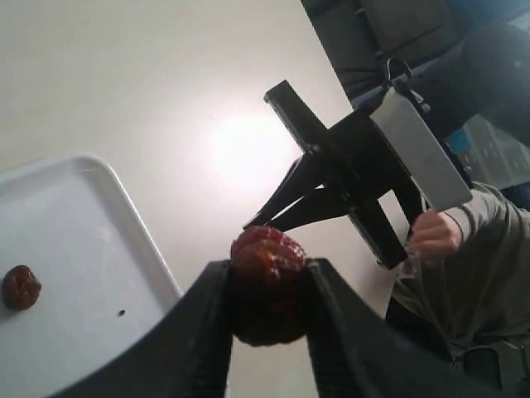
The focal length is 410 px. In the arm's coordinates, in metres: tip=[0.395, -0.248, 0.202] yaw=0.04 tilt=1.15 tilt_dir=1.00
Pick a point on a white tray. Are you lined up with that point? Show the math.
White tray: at (70, 223)
Going straight down, the gripper lands at: (269, 289)
Error right in the image ~ 0.045 m (as if seen from straight overhead; perspective puts the point's pixel left of the landing spot)
Error up in the image ~ 0.090 m
Image right, in the arm's axes = (cos(yaw), sin(yaw)) = (cos(0.04), sin(0.04)) = (0.999, 0.040)
Image up, in the arm's axes = (-sin(yaw), cos(yaw)) = (-0.040, 0.999)
Move = error right * image right + error up * image up = 0.045 * (0.999, 0.040) + 0.090 * (-0.040, 0.999) = (0.041, 0.092) m
New position = tip + move = (0.395, -0.248) + (0.041, 0.092) = (0.436, -0.156) m
Distance to move = sqrt(0.041**2 + 0.092**2) = 0.101 m
Lined up (within 0.02 m)? 0.101 >= 0.02, so no
